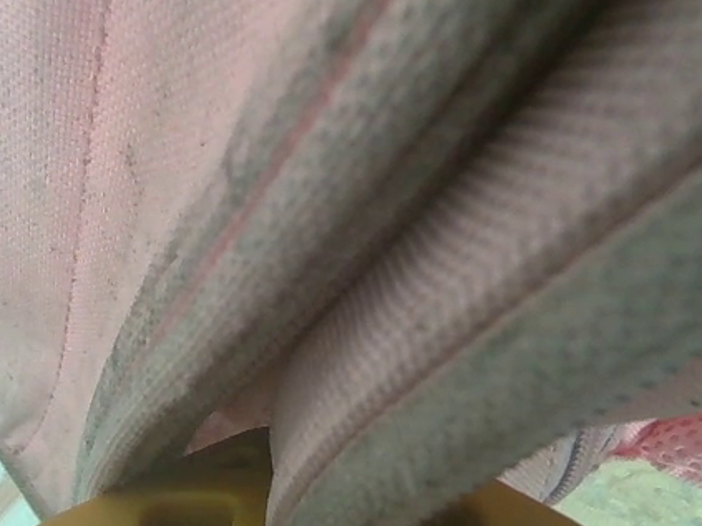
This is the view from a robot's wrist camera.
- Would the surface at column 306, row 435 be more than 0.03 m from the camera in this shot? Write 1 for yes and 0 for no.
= 1
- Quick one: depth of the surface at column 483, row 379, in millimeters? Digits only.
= 46
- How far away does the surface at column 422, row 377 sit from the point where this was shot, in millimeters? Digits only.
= 48
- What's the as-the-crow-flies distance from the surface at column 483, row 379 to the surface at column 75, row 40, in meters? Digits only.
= 0.062
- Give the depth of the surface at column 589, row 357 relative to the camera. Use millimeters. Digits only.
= 43
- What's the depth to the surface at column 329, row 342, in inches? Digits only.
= 2.2
